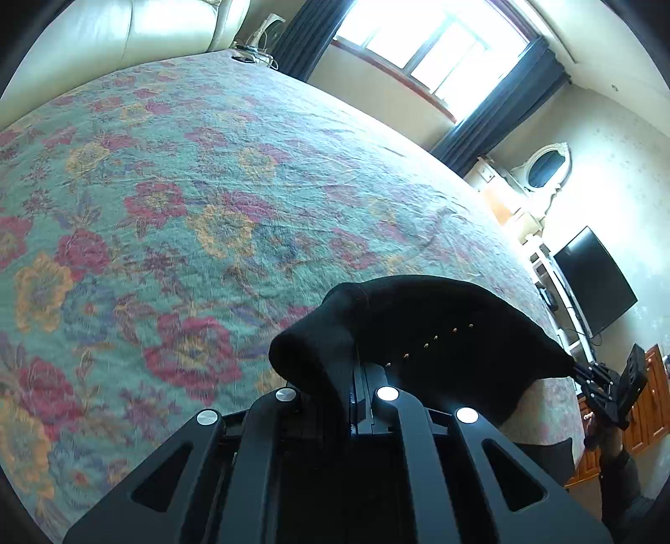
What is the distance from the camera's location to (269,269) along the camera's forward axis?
24.3cm

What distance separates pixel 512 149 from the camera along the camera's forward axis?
2.363 meters

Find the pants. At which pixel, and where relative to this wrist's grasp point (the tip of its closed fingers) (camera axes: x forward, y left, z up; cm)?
(419,322), offset (-0.4, -4.3, 1.3)

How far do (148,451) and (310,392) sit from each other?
0.129 meters

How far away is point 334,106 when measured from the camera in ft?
2.897

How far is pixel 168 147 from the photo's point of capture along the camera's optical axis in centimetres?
26.5

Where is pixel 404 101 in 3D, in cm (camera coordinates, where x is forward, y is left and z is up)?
(226.3, -76.4, 199.2)

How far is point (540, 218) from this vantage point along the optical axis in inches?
76.37

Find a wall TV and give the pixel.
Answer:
(595,280)

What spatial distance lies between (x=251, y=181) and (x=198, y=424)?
31.4cm

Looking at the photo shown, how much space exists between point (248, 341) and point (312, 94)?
1.080 m

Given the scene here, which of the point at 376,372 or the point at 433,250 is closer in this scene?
the point at 376,372

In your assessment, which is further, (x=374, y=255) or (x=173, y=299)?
(x=374, y=255)

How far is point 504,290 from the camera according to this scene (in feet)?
1.989

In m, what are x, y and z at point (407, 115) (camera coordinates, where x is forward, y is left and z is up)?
(2.384, -0.811, 1.862)

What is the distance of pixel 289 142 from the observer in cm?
43.9

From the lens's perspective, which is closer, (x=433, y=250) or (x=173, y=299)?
(x=173, y=299)

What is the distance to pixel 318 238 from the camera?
0.308m

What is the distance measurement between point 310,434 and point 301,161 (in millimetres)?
434
